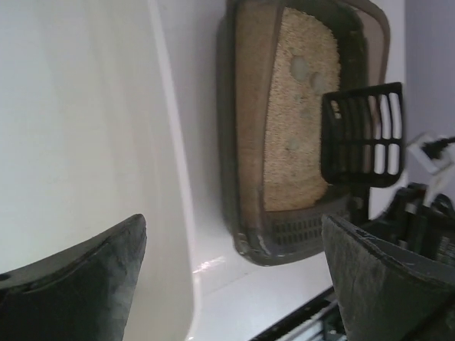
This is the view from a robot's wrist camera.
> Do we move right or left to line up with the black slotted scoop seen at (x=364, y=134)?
right
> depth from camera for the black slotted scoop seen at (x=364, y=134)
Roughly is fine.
38 centimetres
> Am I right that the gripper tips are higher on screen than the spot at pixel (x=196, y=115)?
no
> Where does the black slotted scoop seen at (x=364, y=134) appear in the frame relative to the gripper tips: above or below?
above
